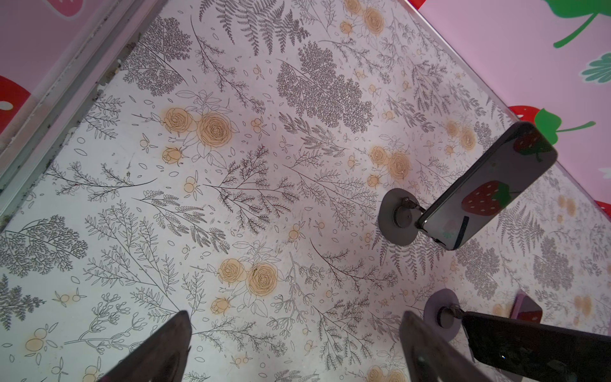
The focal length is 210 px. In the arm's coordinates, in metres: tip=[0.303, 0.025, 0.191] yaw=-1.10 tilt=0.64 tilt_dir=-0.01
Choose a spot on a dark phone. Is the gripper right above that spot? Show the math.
Dark phone: pixel (546, 353)
Spot straight below the gripper: (251, 254)
Gap right in the image ~ 0.316 m
Gap up in the image ~ -0.102 m
Image right, in the arm's axes = (cos(yaw), sin(yaw)) = (cos(-1.10), sin(-1.10)) = (0.454, -0.891)
Image up, in the arm's axes = (-sin(yaw), cos(yaw)) = (0.891, 0.454)
Move = gap right * image right + gap up * image up = 0.316 * (0.454, -0.891) + (-0.102) * (0.891, 0.454) = (0.053, -0.328) m
New position = tip + move = (0.303, 0.025) + (0.053, -0.328) = (0.356, -0.303) m
Length of the move = sqrt(0.053**2 + (-0.328)**2) = 0.332 m
Lined up (within 0.02 m)? 0.332 >= 0.02, so no
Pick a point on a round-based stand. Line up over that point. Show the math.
Round-based stand: pixel (397, 218)
Spot straight below the gripper: (251, 254)
Gap right in the image ~ 0.215 m
Gap up in the image ~ 0.041 m
Image right, in the arm's axes = (cos(yaw), sin(yaw)) = (cos(-1.10), sin(-1.10)) = (0.454, -0.891)
Image up, in the arm's axes = (-sin(yaw), cos(yaw)) = (0.891, 0.454)
Move = gap right * image right + gap up * image up = 0.215 * (0.454, -0.891) + 0.041 * (0.891, 0.454) = (0.134, -0.173) m
New position = tip + move = (0.303, 0.025) + (0.134, -0.173) = (0.437, -0.148) m
Length of the move = sqrt(0.134**2 + (-0.173)**2) = 0.219 m
Lined up already (within 0.02 m)? 0.219 >= 0.02, so no
